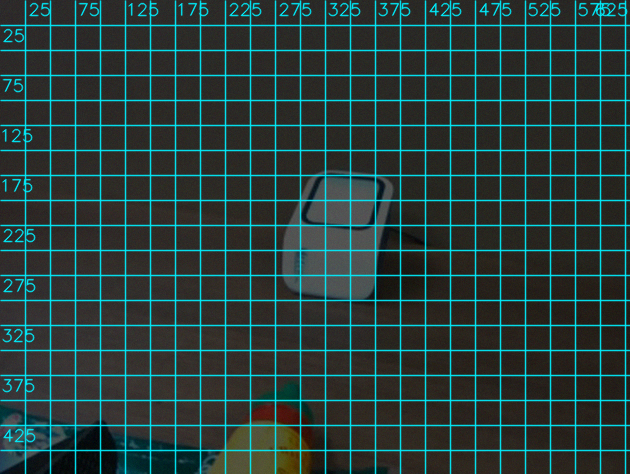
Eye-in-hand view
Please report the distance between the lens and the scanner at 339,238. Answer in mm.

around 507 millimeters

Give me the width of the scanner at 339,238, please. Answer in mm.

around 94 millimeters

